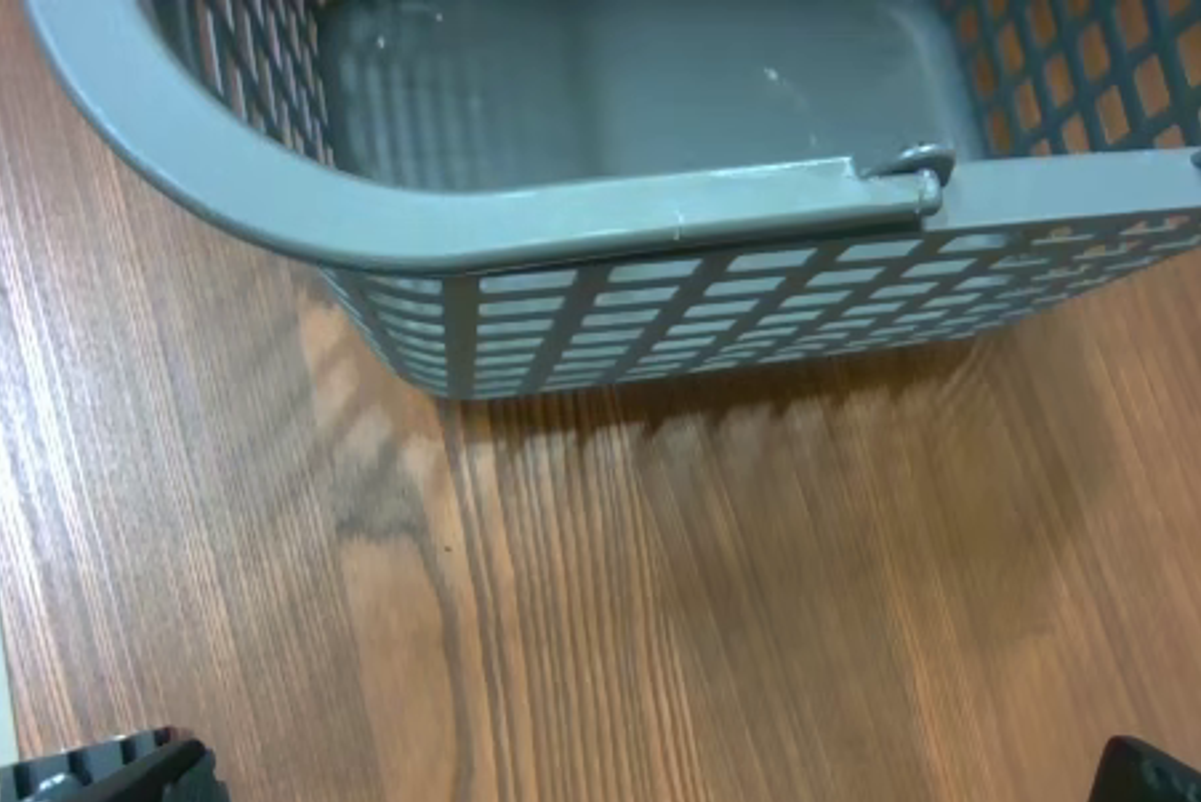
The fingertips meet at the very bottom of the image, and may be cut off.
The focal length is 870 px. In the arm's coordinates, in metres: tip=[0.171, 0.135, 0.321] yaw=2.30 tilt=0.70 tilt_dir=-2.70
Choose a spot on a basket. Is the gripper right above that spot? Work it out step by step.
Basket: pixel (685, 241)
Going straight down, the gripper lands at: (489, 692)
Gap right in the picture ~ 0.019 m
Gap up in the picture ~ 0.098 m
Picture right, in the arm's axes = (cos(yaw), sin(yaw)) = (cos(2.30), sin(2.30)) = (-0.666, 0.746)
Picture up, in the arm's axes = (-sin(yaw), cos(yaw)) = (-0.746, -0.666)
Move = gap right * picture right + gap up * picture up = 0.019 * (-0.666, 0.746) + 0.098 * (-0.746, -0.666) = (-0.086, -0.051) m
Goal = tip + move = (0.171, 0.135) + (-0.086, -0.051) = (0.085, 0.084) m
Distance to move = sqrt((-0.086)**2 + (-0.051)**2) = 0.100 m
Lined up (within 0.02 m)? 0.100 >= 0.02, so no
